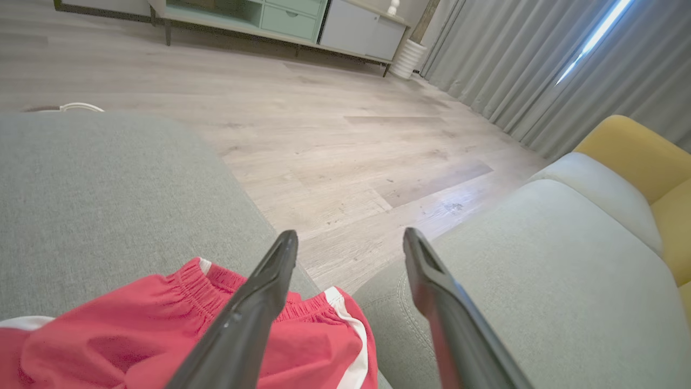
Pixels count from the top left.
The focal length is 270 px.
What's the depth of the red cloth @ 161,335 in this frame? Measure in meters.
Its depth is about 0.170 m.

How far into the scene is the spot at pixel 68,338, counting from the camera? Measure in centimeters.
The depth is 14.3 cm.

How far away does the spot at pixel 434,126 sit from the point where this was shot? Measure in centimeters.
Estimated at 210.3 cm.

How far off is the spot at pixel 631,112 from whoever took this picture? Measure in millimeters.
It's about 2178 mm away.

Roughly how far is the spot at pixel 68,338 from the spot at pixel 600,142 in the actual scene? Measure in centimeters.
Looks like 265.7 cm.

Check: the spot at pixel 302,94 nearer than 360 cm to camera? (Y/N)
Y

